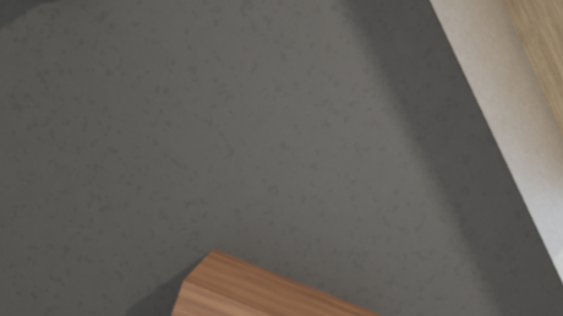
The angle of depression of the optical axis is 79°.
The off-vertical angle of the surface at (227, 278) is 0°.
